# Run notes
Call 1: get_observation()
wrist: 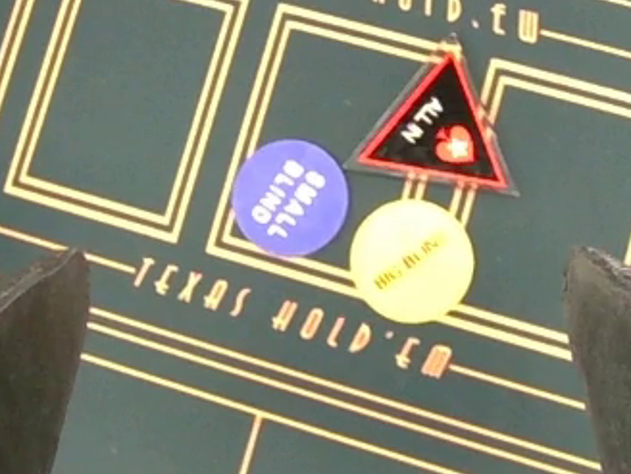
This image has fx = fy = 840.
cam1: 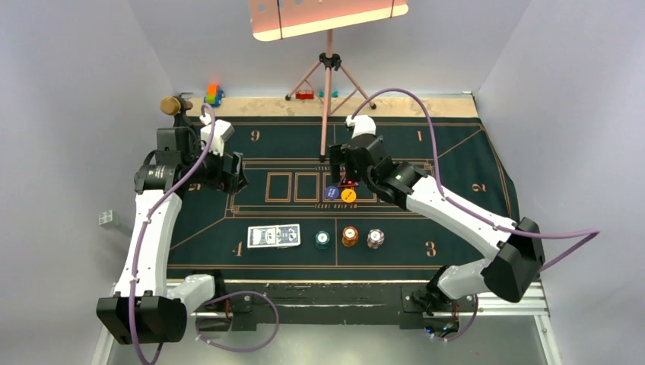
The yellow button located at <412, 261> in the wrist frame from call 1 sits 334mm from the camera.
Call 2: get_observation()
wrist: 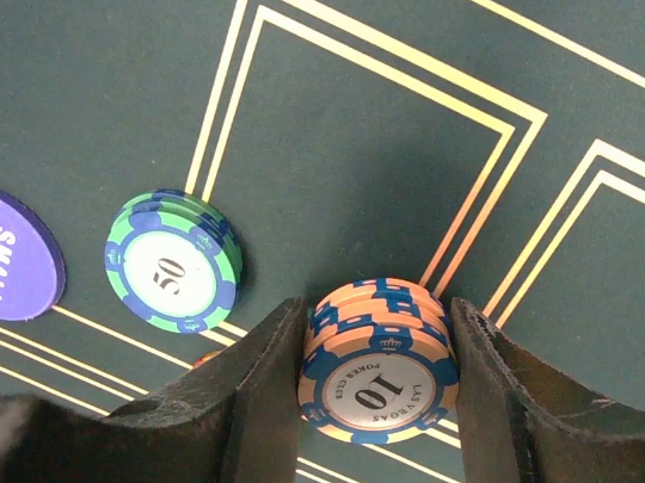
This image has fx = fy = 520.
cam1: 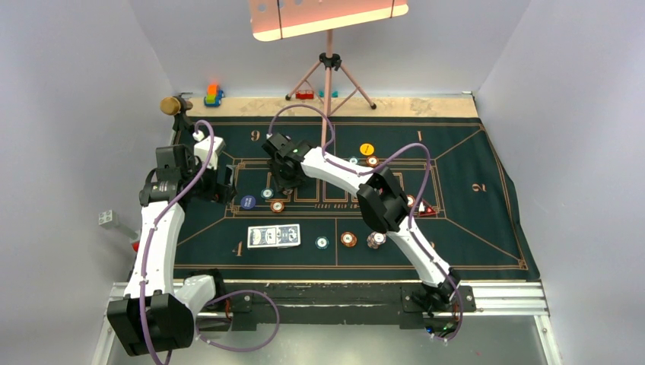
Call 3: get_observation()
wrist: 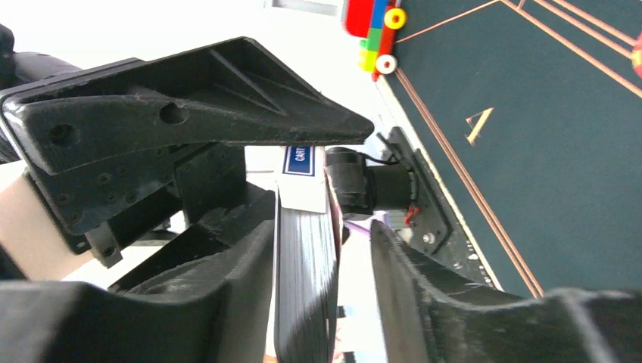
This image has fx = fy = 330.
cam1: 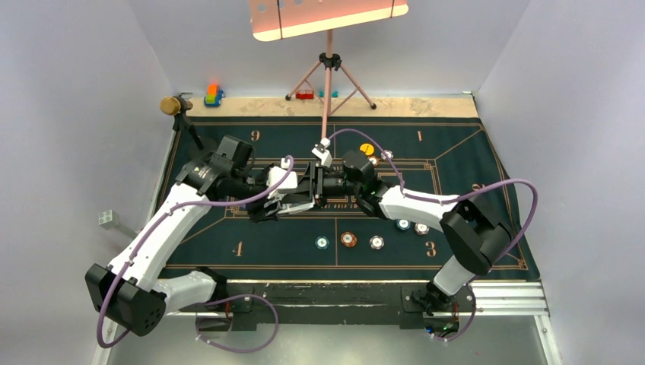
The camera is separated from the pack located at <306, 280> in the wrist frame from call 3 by 116mm.
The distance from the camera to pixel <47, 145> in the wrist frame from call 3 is 100mm.
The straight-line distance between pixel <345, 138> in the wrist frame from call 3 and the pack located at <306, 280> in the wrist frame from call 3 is 60mm.
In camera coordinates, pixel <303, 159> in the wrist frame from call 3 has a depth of 136mm.
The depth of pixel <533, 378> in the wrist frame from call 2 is 82mm.
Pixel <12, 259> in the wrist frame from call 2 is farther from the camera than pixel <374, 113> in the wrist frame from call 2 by 45mm.
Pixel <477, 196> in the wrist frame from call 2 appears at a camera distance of 131mm.
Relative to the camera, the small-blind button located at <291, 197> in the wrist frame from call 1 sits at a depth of 340mm.
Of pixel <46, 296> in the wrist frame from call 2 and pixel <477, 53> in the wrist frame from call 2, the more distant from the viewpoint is pixel <46, 296> in the wrist frame from call 2.
